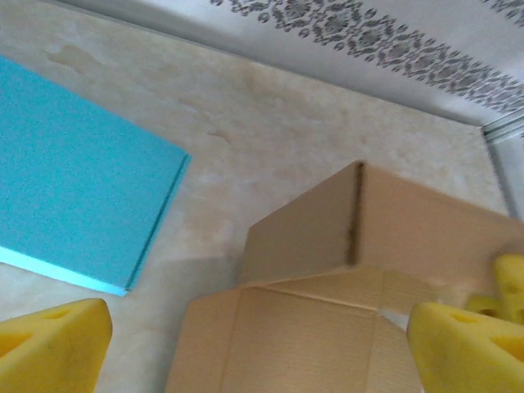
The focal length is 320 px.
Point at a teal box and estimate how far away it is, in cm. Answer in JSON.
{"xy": [90, 182], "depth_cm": 24.5}
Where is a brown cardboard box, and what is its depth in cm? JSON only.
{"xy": [372, 241], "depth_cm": 13.7}
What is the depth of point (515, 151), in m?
0.678
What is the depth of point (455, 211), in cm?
15.7
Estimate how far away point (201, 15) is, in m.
0.366
